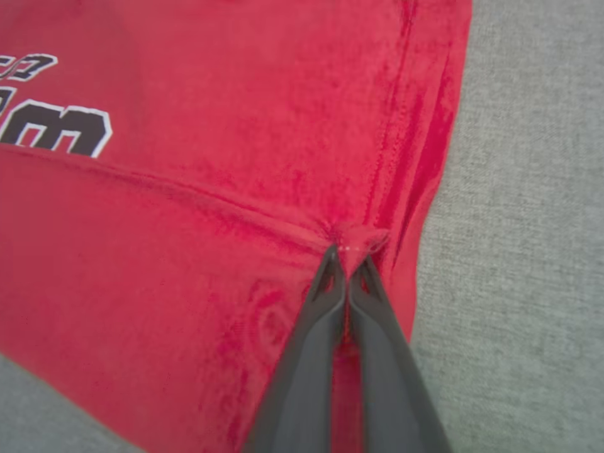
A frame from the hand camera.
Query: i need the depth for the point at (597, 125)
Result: It's about 98 millimetres away.
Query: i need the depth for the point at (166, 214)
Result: It's about 130 millimetres away.
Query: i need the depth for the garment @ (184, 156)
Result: It's about 138 millimetres away.
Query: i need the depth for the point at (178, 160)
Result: It's about 137 millimetres away.
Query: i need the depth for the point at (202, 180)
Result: It's about 131 millimetres away.
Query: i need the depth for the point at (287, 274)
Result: It's about 106 millimetres away.
